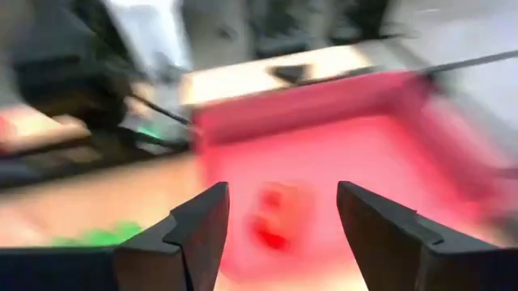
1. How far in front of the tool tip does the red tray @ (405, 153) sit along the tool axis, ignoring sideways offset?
19 cm.
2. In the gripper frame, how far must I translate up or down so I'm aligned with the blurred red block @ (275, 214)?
9 cm down.
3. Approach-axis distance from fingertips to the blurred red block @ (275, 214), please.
11 cm.
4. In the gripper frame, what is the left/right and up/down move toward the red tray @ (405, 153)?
16 cm right, 6 cm down.
